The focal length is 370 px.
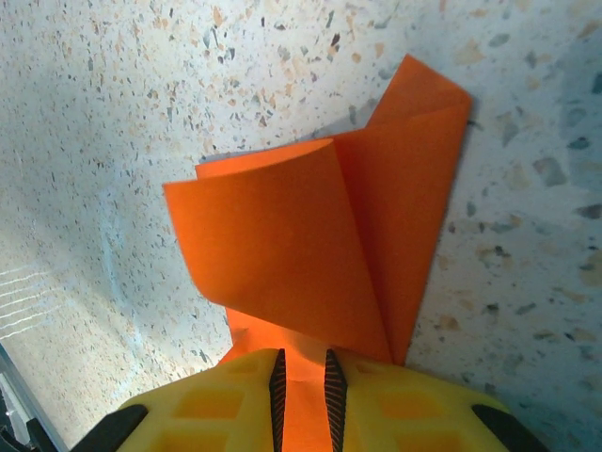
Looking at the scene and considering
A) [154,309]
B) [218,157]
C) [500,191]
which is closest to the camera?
[500,191]

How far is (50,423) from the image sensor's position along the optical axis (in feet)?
1.31

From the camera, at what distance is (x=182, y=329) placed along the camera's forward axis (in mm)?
142

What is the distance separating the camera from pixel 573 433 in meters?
0.06

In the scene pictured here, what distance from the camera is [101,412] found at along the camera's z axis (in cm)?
25.2

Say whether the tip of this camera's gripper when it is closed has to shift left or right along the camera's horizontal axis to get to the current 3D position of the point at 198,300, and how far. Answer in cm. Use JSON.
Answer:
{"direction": "left", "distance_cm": 3.8}

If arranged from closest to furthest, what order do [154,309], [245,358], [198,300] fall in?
1. [245,358]
2. [198,300]
3. [154,309]

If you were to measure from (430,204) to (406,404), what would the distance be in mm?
37

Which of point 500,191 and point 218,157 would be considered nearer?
point 500,191

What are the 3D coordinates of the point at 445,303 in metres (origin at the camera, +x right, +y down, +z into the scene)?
(0.027, 0.014, 0.070)

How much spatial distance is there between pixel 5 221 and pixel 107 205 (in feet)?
0.69

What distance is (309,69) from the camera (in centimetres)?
7.7

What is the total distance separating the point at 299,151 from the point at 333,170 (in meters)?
0.01

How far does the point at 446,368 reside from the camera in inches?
2.90

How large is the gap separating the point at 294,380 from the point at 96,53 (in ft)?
0.44

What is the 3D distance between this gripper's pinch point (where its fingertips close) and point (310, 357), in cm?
0.3

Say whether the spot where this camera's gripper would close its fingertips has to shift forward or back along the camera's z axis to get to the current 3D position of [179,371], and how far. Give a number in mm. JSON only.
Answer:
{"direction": "forward", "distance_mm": 61}

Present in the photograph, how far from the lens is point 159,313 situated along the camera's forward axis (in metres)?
0.15

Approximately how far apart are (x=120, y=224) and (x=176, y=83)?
75 mm

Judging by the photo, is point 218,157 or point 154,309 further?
point 154,309

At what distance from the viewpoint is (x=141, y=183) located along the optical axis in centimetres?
13.5

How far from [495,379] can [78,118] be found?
0.580 feet

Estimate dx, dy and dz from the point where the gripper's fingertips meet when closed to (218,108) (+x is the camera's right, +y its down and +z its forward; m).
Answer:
(-0.024, -0.067, 0.005)

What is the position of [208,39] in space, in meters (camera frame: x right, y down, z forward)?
(-0.024, -0.049, 0.094)

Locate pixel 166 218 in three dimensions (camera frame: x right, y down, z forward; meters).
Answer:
(-0.048, -0.004, 0.130)

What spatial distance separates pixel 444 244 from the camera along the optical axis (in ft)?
0.22

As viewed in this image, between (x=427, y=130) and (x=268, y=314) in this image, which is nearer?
(x=427, y=130)
